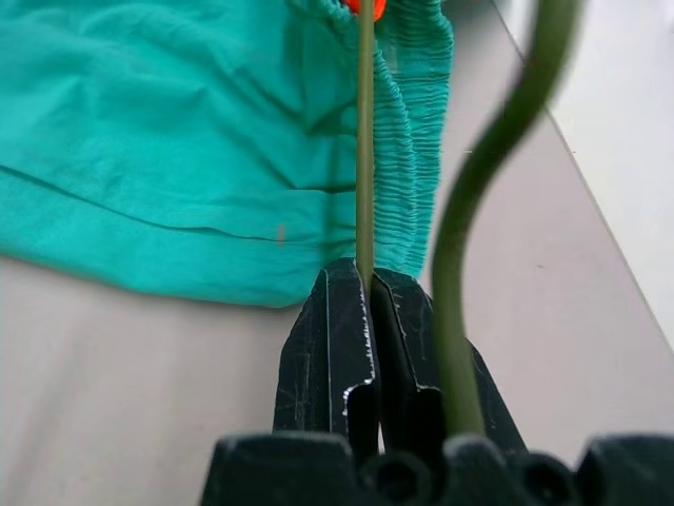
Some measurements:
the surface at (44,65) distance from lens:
18.6 cm
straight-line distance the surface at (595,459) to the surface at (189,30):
23.6 cm
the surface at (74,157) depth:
17.8 cm
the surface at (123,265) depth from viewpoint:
16.7 cm
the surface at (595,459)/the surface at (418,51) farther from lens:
the surface at (418,51)
